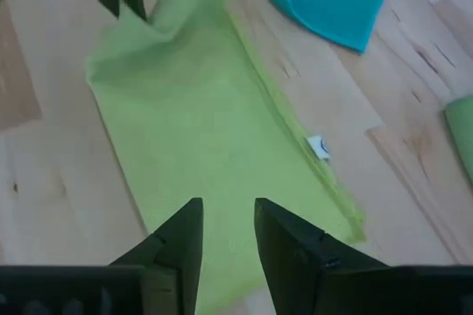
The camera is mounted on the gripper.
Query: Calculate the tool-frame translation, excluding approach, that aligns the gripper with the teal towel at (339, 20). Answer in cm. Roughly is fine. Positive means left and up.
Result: -12, 9
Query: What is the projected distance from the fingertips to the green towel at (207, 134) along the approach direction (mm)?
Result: 128
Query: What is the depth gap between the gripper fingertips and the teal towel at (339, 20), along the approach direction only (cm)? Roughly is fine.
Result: 21
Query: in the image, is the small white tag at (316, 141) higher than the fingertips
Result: yes
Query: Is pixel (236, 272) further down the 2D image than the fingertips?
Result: yes
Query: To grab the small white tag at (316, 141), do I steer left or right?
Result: right
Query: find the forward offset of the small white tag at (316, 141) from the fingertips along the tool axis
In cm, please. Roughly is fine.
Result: 13
